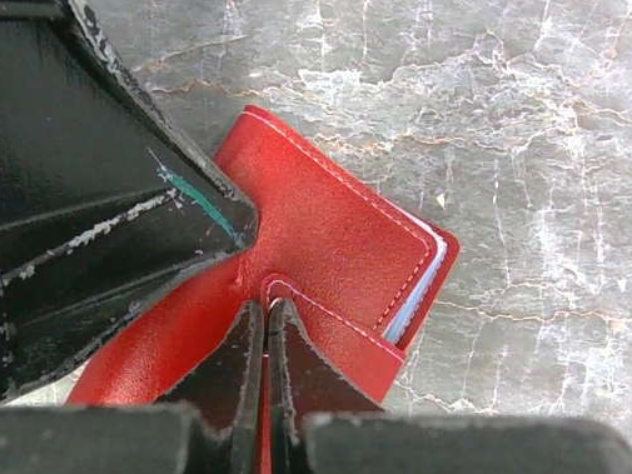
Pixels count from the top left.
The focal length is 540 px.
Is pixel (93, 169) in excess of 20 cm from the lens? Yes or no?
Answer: no
